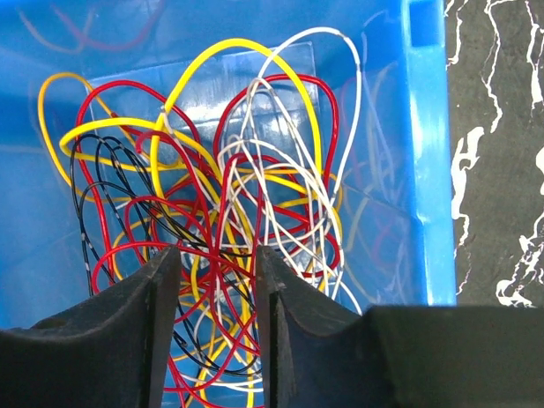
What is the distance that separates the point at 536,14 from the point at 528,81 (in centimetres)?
3.4

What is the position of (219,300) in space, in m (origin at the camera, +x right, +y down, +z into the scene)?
(-0.030, 0.055, 0.216)

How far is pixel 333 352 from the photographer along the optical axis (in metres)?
0.046

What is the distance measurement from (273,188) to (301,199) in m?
0.020

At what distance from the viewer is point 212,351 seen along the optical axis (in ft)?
0.738

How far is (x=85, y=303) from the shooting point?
3.21 inches

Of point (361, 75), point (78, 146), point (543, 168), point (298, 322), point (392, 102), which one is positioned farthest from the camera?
point (543, 168)

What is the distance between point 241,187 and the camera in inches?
7.41

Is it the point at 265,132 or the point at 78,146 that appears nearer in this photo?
the point at 78,146

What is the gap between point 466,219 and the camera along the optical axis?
0.232m

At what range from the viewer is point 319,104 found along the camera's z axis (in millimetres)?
202

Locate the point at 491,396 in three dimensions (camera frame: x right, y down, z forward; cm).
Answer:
(1.7, 1.5, 3.1)

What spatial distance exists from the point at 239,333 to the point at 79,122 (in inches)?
5.41

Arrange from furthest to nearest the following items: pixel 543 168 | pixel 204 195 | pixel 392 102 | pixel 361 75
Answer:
pixel 543 168 → pixel 204 195 → pixel 361 75 → pixel 392 102

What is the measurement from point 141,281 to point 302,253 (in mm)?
115

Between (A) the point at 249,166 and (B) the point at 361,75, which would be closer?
(B) the point at 361,75

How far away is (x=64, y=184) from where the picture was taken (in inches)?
6.40

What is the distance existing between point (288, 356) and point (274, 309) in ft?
0.070

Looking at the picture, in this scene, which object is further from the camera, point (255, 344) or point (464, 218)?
point (464, 218)

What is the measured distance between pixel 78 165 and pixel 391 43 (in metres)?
0.144

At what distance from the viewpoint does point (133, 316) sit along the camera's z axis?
0.078m

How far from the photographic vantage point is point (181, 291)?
0.696 feet

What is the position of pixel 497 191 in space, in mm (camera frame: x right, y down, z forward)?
(128, -7, 230)
